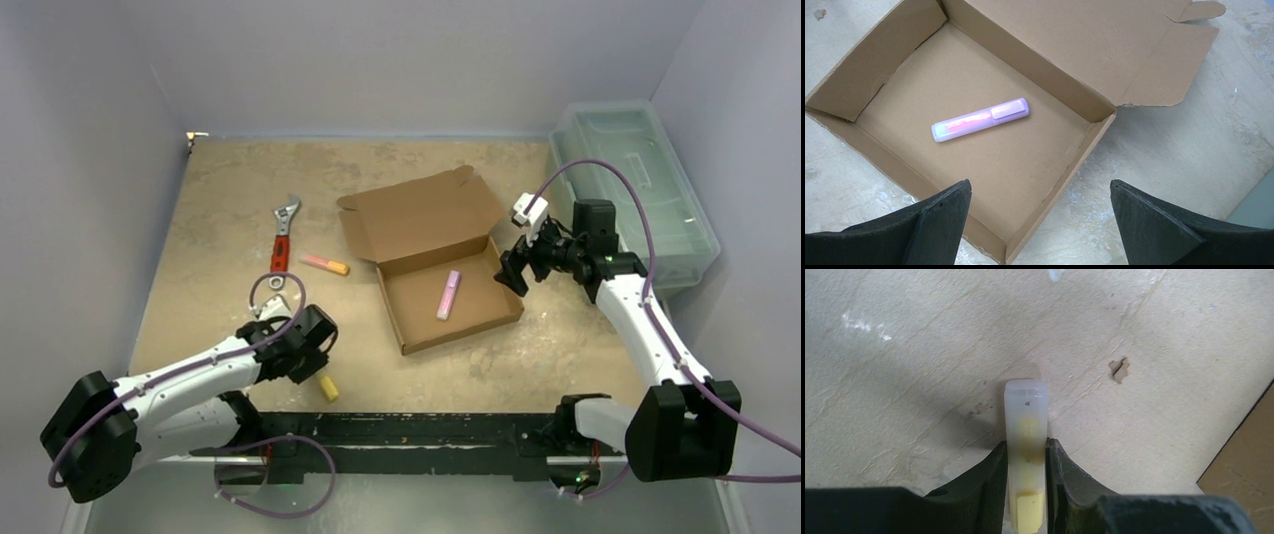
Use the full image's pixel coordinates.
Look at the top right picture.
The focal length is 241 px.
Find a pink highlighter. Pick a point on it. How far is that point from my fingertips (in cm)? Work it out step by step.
Where the fingertips would meet: at (1040, 178), depth ≈ 14.8 cm
Pink highlighter: at (980, 119), depth ≈ 28.5 cm
Ahead = object depth − fingertip depth = 28.5 − 14.8 = 13.7 cm
Right of the fingertips ≈ -7.4 cm
Down from the fingertips ≈ -4.5 cm
Distance = √(ahead² + right² + down²) = √(13.7² + (-7.4)² + (-4.5)²) = 16.2 cm
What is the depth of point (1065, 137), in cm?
30.3
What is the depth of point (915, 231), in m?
0.08
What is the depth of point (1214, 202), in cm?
30.0
